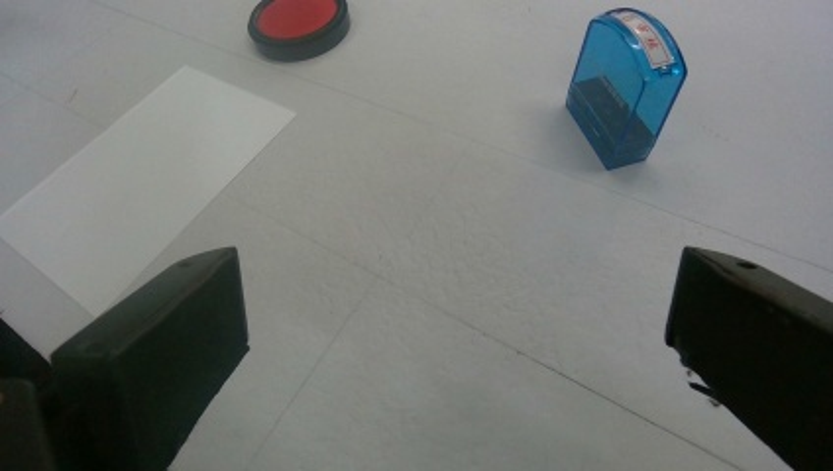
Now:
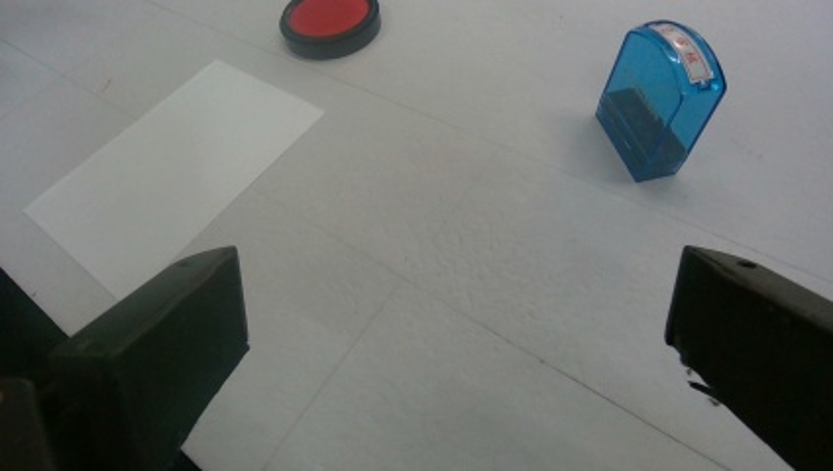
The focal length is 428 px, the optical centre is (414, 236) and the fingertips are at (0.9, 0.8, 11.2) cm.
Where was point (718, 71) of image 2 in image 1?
[678, 56]
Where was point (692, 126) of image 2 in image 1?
[657, 111]
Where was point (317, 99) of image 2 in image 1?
[288, 100]
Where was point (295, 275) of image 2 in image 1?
[270, 279]
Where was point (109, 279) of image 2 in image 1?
[80, 293]
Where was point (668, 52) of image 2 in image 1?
[629, 38]
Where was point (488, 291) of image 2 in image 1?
[463, 285]
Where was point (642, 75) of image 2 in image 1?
[606, 63]
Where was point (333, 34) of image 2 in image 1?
[302, 35]
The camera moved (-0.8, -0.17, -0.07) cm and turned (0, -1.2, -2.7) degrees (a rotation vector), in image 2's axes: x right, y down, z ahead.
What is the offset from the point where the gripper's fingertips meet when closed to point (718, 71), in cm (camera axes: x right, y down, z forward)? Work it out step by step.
In image 1: (678, 56)
Lens distortion: small
Without the rotation = (678, 56) rotated by (0, 1.2, 2.7) degrees = (699, 67)
Shift in x = 699 − 718 = -19 px
Pixels from centre = 699 − 414 = 285 px
Depth = (focal length × move right − pixels from centre × move ahead) / shift = (428 × (-0.8) − 285 × (-0.07)) / (-19) = (-342.4 − (-19.95)) / (-19) = -322.45 / (-19) = 17.0 cm
Right of the camera = (x − centre x) × depth / focal length = (718 − 414) × 17.0 / 428 = 12.1 cm
Down from the camera = (y − centre y) × depth / focal length = (71 − 236) × 17.0 / 428 = -6.6 cm
From the fingertips = (right, down, depth) − fingertips = (12.1, -6.6, 17.0) − (0.9, 0.8, 11.2) = (11.2, -7.4, 5.8) cm
Between the fingers? no
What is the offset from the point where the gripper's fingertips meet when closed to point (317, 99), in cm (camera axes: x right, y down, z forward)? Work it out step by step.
In image 1: (288, 100)
Lens distortion: small
Without the rotation = (288, 100) rotated by (0, 1.2, 2.7) degrees = (304, 95)
Shift in x = 304 − 317 = -13 px
Pixels from centre = 304 − 414 = -110 px
Depth = (focal length × move right − pixels from centre × move ahead) / shift = (428 × (-0.8) − (-110) × (-0.07)) / (-13) = (-342.4 − 7.7) / (-13) = -350.1 / (-13) = 26.9 cm
Right of the camera = (x − centre x) × depth / focal length = (317 − 414) × 26.9 / 428 = -6.1 cm
Down from the camera = (y − centre y) × depth / focal length = (99 − 236) × 26.9 / 428 = -8.6 cm
From the fingertips = (right, down, depth) − fingertips = (-6.1, -8.6, 26.9) − (0.9, 0.8, 11.2) = (-7.0, -9.4, 15.7) cm
Between the fingers? no
